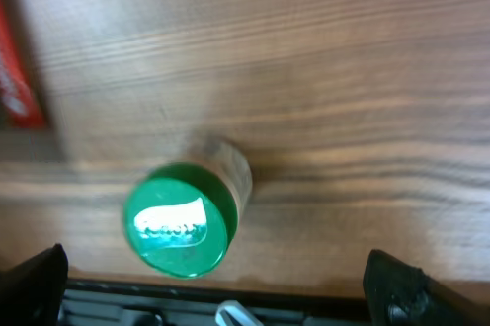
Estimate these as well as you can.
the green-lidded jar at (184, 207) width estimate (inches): 2
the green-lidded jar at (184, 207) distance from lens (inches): 7
